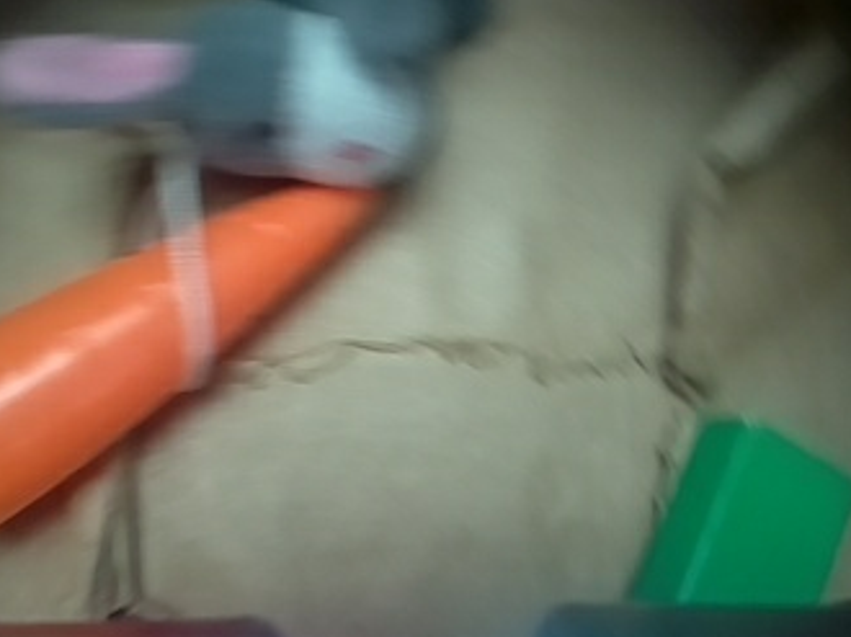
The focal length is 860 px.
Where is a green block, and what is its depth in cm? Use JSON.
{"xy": [751, 532], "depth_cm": 15.7}
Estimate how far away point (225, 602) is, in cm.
16.2
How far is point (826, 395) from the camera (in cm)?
17.8
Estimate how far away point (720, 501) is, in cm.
15.6
